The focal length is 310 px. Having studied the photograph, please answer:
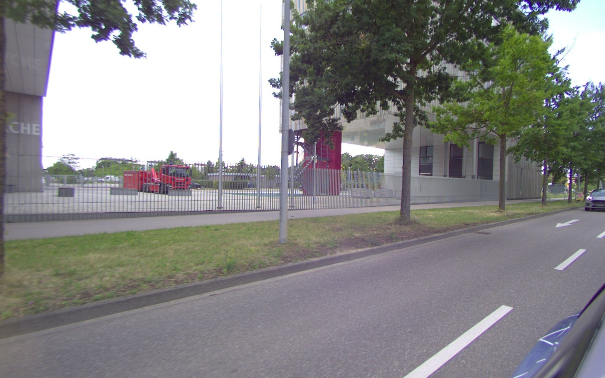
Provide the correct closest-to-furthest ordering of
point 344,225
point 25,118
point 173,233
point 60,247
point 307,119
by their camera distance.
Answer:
1. point 60,247
2. point 173,233
3. point 344,225
4. point 307,119
5. point 25,118

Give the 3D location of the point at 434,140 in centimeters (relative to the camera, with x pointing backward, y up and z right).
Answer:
(-4108, 568, 1781)

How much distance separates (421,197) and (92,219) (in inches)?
855

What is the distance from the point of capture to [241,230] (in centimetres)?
923

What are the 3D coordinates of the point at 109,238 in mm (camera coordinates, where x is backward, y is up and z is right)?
(-7499, -1228, -4538)

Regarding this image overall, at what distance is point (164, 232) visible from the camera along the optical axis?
8.42 m

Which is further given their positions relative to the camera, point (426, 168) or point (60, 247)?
point (426, 168)

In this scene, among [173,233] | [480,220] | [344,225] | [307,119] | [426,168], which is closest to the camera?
[173,233]

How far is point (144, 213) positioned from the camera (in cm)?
1160

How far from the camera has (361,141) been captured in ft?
142

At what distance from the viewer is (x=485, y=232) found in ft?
34.4

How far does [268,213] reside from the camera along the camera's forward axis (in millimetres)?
14131

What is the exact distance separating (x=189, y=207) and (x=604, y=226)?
17.3 meters

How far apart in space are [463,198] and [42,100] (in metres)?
36.1

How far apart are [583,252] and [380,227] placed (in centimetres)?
488

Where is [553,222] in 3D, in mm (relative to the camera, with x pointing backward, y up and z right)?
(-13514, -1545, 11038)

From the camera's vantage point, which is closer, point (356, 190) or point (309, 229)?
point (309, 229)

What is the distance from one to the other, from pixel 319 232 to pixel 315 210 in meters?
6.93

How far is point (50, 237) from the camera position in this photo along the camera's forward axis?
7352 mm

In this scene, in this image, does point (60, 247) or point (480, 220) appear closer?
point (60, 247)

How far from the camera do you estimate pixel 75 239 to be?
23.7ft

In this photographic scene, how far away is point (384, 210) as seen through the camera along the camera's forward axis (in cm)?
1769

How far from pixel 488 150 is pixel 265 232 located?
51.0m
